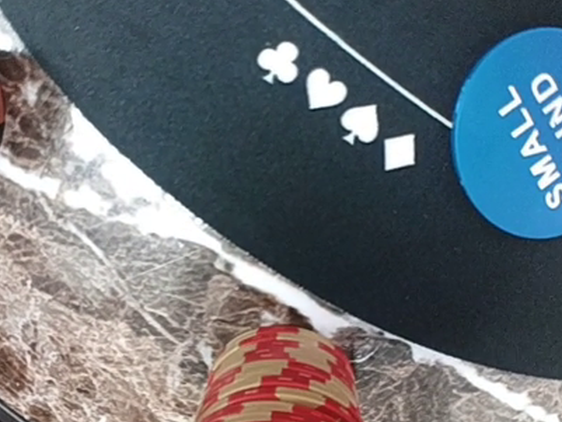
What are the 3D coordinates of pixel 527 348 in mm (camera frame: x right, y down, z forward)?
(68, 38, 118)

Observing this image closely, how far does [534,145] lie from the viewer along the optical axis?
9.7 cm

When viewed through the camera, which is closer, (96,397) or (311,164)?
(311,164)

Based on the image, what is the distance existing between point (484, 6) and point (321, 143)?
48 millimetres

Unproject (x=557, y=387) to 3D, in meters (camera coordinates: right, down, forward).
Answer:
(0.085, 0.054, 0.124)

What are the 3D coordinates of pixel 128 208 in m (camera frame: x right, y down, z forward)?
(-0.037, -0.001, 0.112)

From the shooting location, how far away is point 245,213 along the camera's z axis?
109 millimetres

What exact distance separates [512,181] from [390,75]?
36 millimetres

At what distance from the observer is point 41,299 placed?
122mm

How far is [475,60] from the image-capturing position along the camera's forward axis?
0.313 ft

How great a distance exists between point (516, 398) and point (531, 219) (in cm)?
6.0

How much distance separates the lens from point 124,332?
0.403 feet

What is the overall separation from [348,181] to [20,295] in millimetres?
96

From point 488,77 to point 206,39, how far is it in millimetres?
61

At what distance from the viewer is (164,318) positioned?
121 millimetres

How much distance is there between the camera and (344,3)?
0.308 feet

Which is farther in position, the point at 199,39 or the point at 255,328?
the point at 255,328

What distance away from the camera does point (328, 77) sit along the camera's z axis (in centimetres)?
9.9

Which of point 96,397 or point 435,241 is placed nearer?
point 435,241

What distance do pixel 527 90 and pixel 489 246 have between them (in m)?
0.038

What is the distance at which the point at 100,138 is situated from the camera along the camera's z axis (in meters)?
0.107
